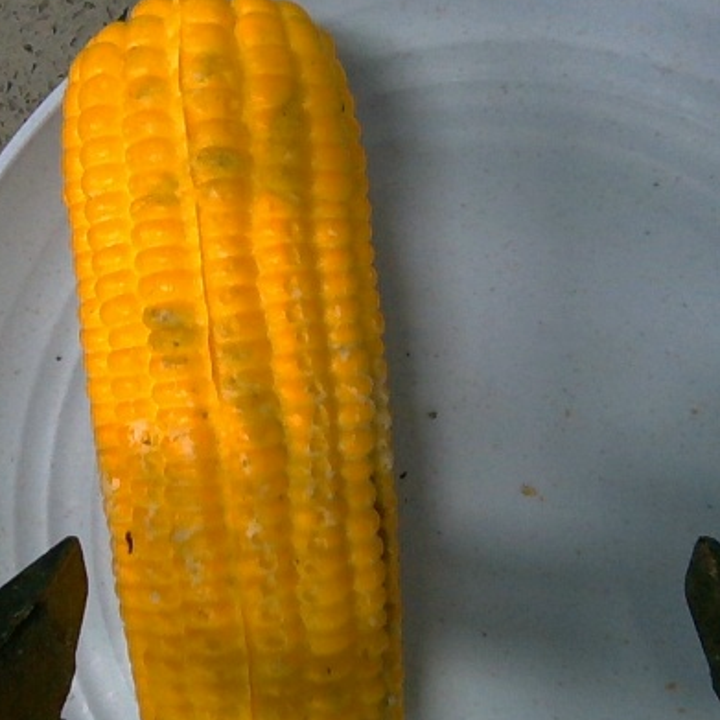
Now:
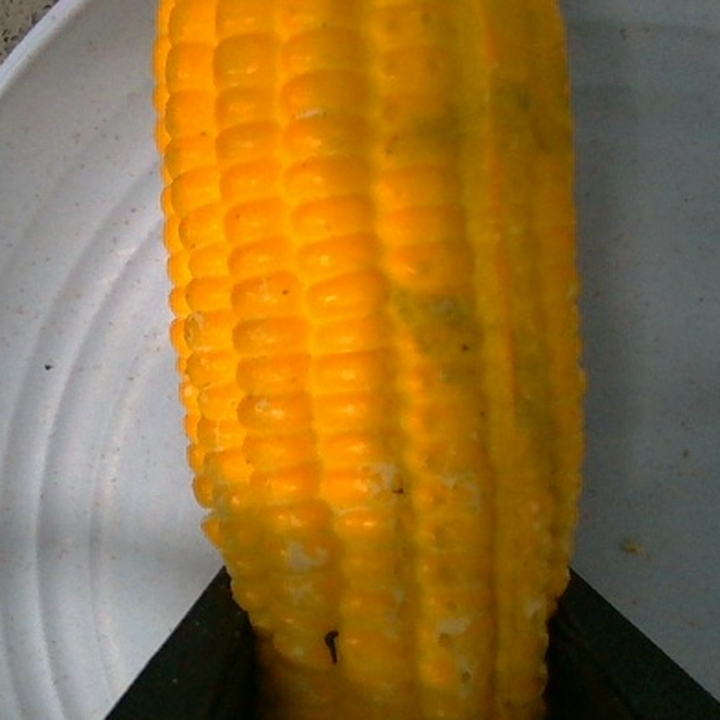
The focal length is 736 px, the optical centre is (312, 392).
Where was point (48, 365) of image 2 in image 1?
[59, 357]
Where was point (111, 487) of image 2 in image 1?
hidden
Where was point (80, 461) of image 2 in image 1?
[83, 435]
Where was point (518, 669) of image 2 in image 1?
moved
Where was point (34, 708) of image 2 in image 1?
hidden
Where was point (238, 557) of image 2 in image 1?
moved
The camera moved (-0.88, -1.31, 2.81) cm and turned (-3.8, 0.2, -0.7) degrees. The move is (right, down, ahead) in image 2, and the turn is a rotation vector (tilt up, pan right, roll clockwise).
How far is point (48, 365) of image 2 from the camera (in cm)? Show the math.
Match in image 1: (59, 357)
Lens distortion: small
With the camera's turn undone = (59, 357) rotated by (3.8, -0.2, 0.7) degrees = (55, 305)
Disparity in y = 305 − 365 = -60 px
Pixels from centre = 305 − 392 = -87 px
Depth = (focal length × move down − pixels from centre × move ahead) / disparity = (736 × (-1.31) − (-87) × 2.81) / (-60) = (-964.16 − (-244.47)) / (-60) = -719.69 / (-60) = 12.0 cm
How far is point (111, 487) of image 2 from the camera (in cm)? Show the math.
Match in image 1: hidden, so can't triangulate
Depth by eye ≈ 12.4 cm
